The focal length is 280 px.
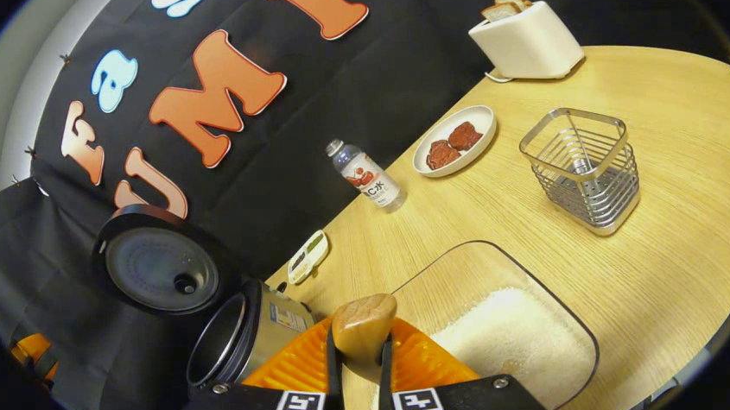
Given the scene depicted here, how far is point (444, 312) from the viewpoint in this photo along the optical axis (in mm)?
279

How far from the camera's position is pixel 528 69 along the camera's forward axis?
400 millimetres

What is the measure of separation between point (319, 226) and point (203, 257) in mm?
448

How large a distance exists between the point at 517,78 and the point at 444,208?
36.9cm

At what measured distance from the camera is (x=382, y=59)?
616 millimetres

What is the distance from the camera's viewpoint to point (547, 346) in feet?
0.52

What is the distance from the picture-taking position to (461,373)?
81mm

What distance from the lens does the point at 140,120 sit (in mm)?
601

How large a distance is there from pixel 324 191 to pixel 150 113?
1.993 feet

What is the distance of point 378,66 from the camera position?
62.4 centimetres

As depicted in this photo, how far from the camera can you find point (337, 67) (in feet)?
2.02

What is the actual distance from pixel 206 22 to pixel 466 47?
725 mm

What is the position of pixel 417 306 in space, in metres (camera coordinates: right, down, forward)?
(0.065, 0.142, 0.316)

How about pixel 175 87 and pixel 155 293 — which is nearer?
pixel 155 293

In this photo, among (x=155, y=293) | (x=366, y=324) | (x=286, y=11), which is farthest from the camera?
(x=286, y=11)

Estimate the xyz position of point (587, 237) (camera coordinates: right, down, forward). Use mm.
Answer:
(207, 37, 197)

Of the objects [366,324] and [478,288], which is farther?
[478,288]
